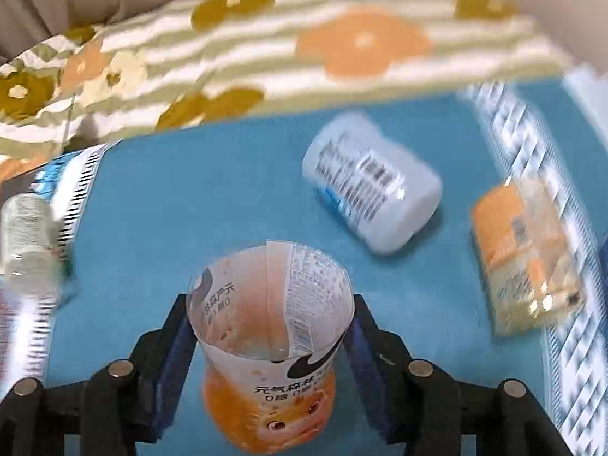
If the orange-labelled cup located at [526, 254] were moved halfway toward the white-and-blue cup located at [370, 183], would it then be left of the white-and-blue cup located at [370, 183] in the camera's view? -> no
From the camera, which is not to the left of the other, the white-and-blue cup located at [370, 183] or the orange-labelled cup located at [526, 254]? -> the orange-labelled cup
